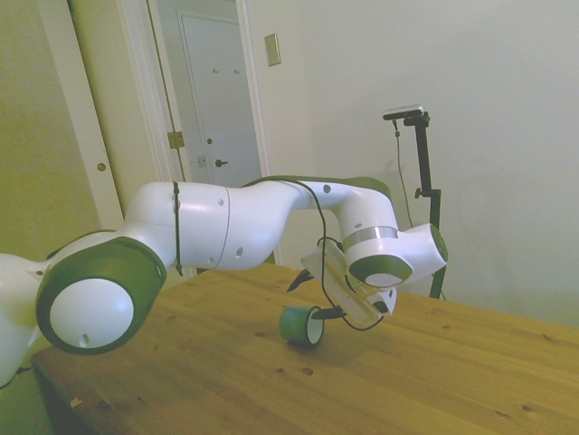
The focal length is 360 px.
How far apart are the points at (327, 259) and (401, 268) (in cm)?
17.5
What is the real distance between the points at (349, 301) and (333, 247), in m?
0.12
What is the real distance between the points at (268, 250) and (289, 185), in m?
0.11
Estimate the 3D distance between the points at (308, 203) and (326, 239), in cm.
14.4
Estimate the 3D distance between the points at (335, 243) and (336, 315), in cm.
18.3
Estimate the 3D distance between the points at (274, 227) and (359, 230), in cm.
16.6
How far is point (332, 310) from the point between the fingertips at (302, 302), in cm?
7.5
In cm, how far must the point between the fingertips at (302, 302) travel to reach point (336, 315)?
8.3
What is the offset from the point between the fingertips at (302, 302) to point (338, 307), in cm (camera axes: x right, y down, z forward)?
7.4, -0.1, -5.1
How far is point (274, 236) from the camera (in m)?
0.45
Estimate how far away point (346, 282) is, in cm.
68.4
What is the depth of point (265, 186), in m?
0.49
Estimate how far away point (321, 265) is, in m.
0.70
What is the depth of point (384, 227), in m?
0.55
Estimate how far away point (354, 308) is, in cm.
72.2
